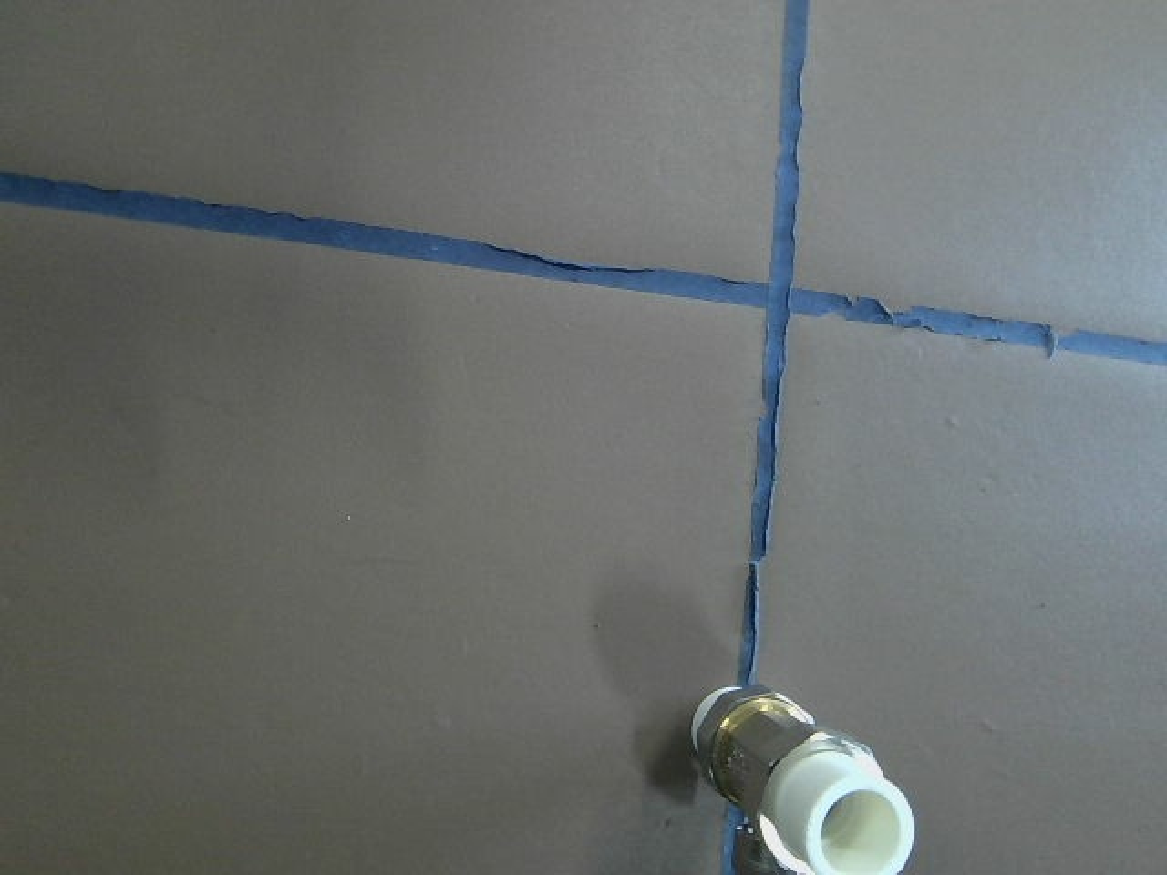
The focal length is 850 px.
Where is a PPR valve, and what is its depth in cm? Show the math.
Position in the image: (812, 788)
Edge pixels: (754, 825), (854, 740)
Apparent size = √((854 - 754)² + (825 - 740)²) = 131 px
Actual size ≈ 3.9 cm
Distance = focal length · actual size / apparent size = 850 · 3.9 / 131 = 25.3 cm
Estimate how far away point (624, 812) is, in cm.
31.7
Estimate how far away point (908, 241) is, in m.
0.35
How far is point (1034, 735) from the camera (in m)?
0.35
